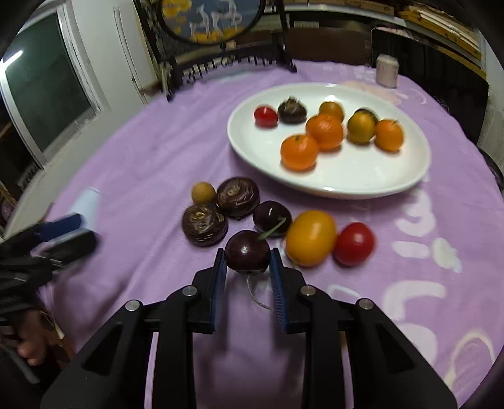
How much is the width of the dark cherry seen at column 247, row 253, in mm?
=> The dark cherry seen at column 247, row 253 has a width of 26 millimetres.
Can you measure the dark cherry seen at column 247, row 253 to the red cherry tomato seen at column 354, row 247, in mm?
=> The red cherry tomato seen at column 354, row 247 lies at a distance from the dark cherry seen at column 247, row 253 of about 73 millimetres.
